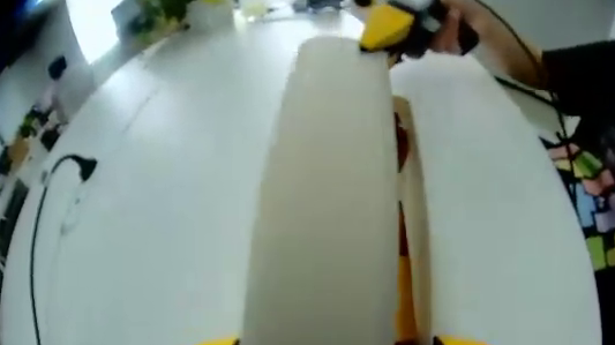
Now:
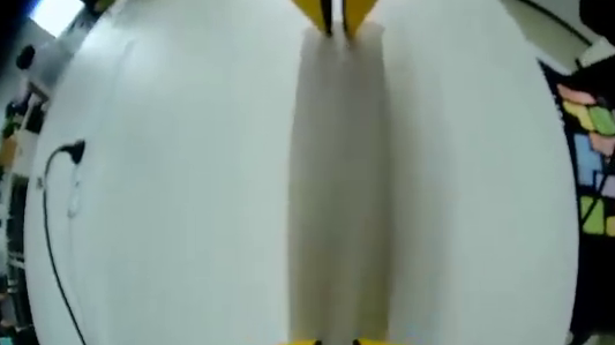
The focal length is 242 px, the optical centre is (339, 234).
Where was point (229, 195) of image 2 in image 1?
[249, 237]
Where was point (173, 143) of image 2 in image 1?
[193, 179]
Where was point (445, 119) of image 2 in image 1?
[464, 178]
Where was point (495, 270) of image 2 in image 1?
[528, 313]
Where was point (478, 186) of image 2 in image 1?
[500, 235]
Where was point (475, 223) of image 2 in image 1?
[504, 269]
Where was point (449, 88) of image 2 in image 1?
[462, 152]
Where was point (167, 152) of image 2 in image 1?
[185, 187]
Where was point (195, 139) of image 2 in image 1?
[218, 178]
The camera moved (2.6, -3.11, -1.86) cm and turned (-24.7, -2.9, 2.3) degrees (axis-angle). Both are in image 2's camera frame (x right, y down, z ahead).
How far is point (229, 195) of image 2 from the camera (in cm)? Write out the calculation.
In image 1: (249, 237)
Lens distortion: too large to triangulate
Depth ≈ 15.6 cm
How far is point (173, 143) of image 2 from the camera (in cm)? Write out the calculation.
In image 1: (193, 179)
Lens distortion: too large to triangulate
Depth ≈ 16.1 cm
